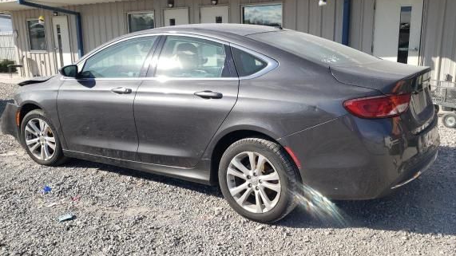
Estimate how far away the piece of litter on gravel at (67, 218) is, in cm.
334.8
